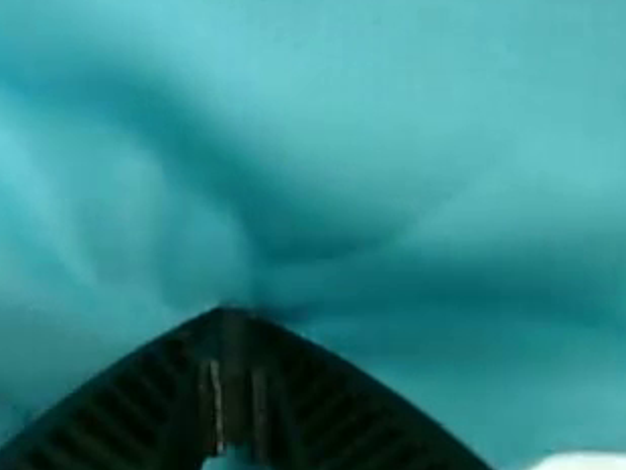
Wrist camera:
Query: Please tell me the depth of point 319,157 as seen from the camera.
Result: about 11.0 centimeters
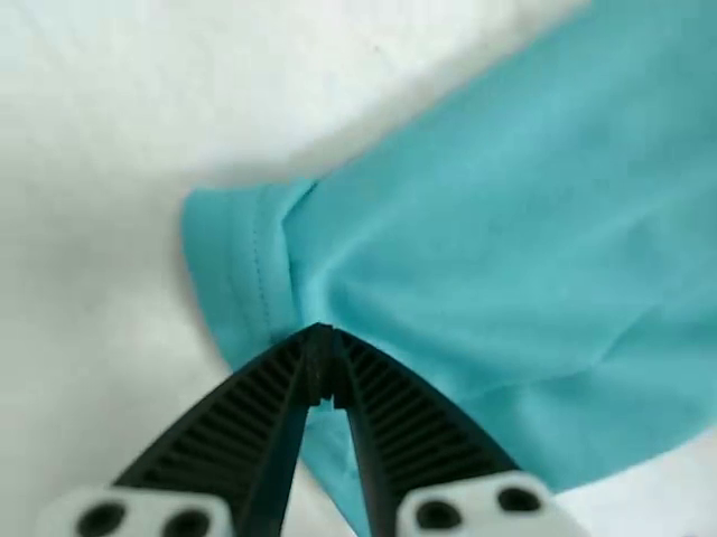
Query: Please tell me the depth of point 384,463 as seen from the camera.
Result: about 8.6 centimeters
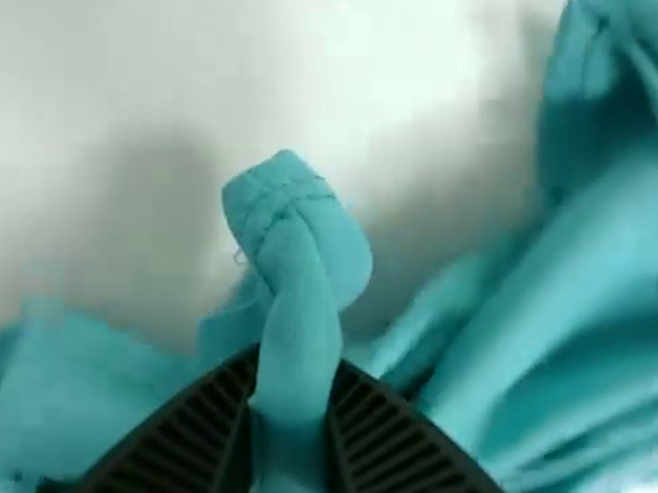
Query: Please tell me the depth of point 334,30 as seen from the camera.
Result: about 14.8 centimeters
